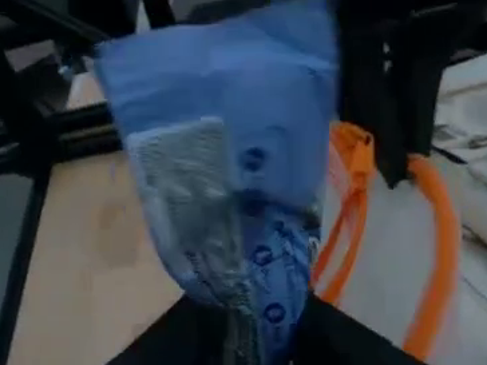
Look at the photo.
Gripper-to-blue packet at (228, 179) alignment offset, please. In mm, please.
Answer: 6 millimeters to the left and 38 millimeters up, roughly.
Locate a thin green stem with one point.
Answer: I don't see the thin green stem anywhere in the frame.
